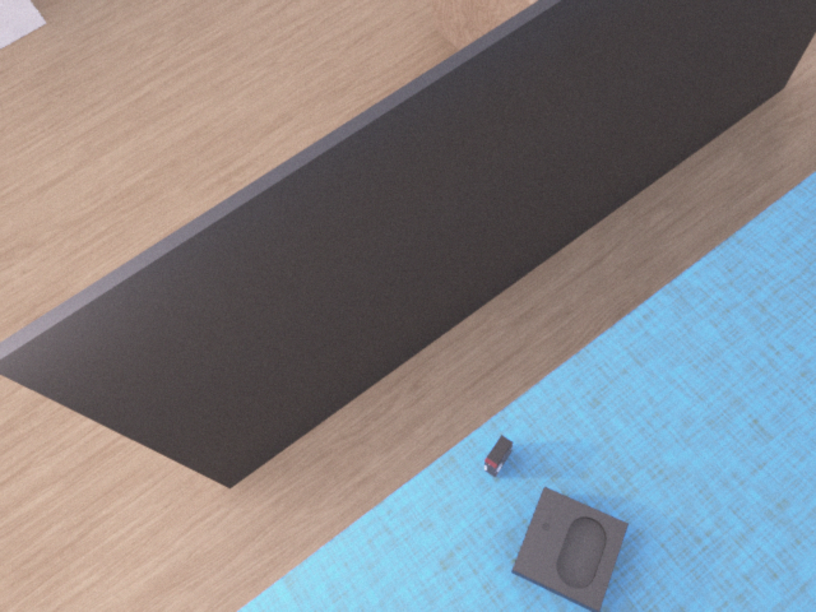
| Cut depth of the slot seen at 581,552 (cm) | 1.0 |
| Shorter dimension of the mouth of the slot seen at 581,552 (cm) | 4.0 |
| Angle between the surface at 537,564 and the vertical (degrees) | 90 |
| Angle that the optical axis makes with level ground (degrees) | 65 |
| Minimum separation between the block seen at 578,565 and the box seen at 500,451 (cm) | 5.3 |
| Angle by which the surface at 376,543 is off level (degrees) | 0 |
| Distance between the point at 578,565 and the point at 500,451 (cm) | 13.9 |
